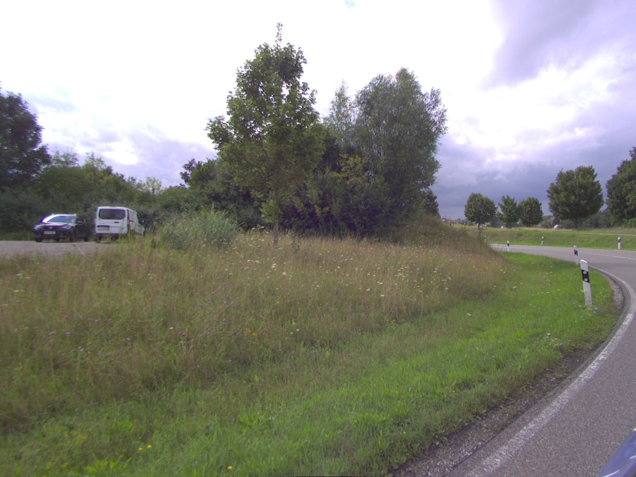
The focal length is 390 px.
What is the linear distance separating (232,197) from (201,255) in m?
17.4

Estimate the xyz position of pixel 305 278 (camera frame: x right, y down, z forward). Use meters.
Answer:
(-0.28, 0.85, 8.64)

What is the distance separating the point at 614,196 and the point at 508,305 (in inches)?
3068

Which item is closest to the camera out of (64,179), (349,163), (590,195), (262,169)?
(262,169)

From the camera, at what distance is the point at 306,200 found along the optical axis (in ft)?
74.5

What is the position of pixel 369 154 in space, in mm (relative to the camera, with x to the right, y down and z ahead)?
(3250, -4999, 24355)

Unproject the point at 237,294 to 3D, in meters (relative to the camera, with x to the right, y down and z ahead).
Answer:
(-1.34, 0.90, 6.66)

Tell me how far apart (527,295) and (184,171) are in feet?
134

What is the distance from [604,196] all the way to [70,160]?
6711 cm

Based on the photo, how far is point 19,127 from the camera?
2957cm

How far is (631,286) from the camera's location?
11.5 m

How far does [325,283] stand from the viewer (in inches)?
336

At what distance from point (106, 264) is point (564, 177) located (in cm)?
6557

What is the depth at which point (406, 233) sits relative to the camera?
21.3 m

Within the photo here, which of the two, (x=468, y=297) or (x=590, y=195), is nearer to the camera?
(x=468, y=297)

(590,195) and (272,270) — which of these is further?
(590,195)

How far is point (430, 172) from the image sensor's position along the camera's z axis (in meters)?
24.0

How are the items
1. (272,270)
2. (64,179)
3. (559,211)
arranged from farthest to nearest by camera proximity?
(559,211), (64,179), (272,270)

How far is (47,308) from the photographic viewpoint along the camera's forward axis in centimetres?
558

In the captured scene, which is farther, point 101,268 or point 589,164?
point 589,164

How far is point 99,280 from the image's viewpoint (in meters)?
6.14

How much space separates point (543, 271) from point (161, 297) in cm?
1677

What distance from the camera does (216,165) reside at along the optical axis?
29.5m
